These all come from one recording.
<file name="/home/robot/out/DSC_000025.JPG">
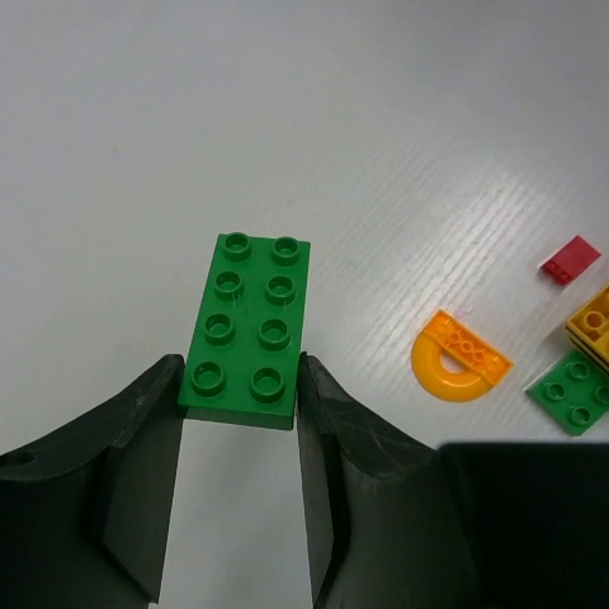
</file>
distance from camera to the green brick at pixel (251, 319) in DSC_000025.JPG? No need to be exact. Somewhere near 15 cm.
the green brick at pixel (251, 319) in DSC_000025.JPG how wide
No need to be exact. I'd estimate 3 cm.
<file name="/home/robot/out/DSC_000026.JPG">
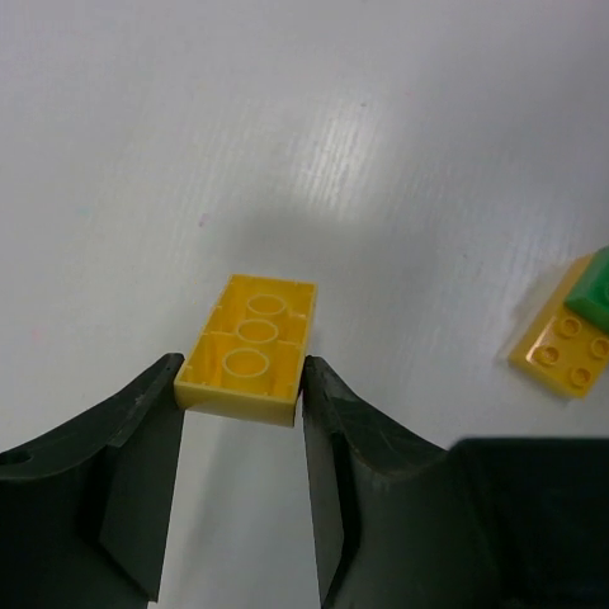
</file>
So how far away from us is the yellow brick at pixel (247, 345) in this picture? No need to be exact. Roughly 14 cm.
